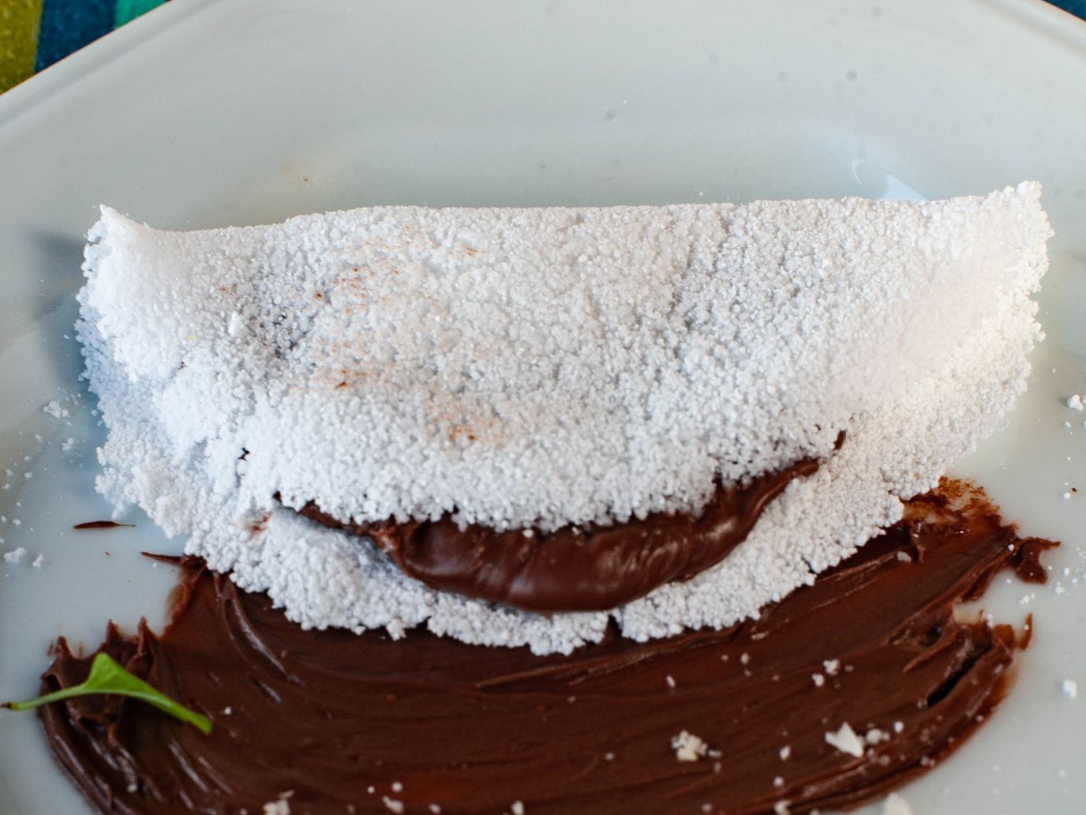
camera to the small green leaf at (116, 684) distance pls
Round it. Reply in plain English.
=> Close to 38 cm.
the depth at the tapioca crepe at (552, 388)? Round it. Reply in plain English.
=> 39 cm or so.
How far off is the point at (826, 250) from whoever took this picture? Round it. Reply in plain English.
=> Its depth is about 40 cm.
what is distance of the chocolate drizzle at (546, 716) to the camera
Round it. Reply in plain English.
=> It's about 38 cm away.
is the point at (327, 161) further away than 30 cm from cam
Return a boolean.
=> True
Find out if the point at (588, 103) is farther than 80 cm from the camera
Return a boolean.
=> False
